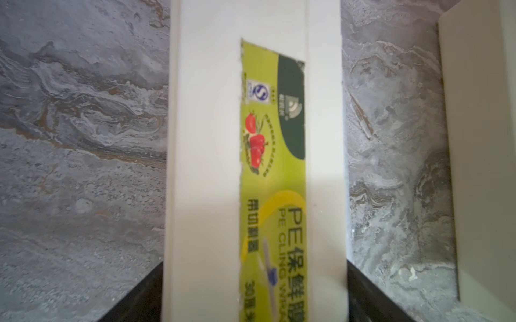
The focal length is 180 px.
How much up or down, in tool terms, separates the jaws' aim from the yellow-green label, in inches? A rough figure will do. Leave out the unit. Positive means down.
-2
